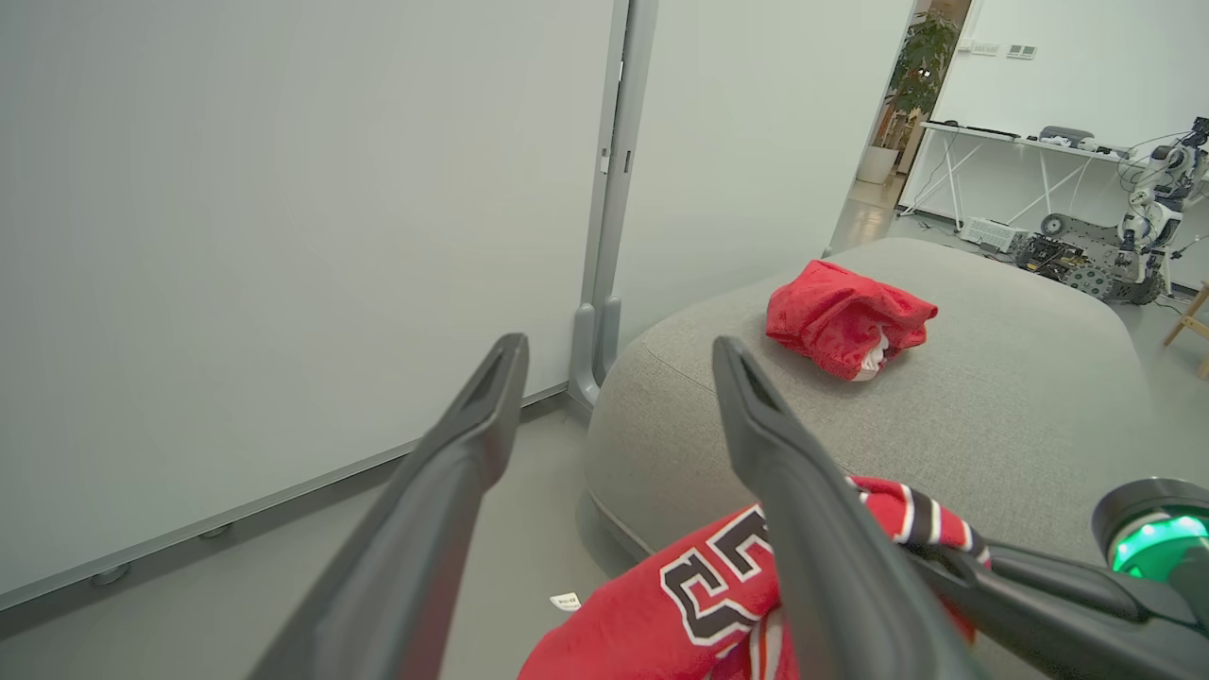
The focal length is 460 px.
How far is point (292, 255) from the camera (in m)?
0.472
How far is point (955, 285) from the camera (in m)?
0.771
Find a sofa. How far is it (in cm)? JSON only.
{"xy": [992, 397], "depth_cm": 44.9}
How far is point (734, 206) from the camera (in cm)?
100.4
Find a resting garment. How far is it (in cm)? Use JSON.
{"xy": [841, 316], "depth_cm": 41.7}
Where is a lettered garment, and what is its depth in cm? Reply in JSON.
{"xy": [699, 586], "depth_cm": 15.3}
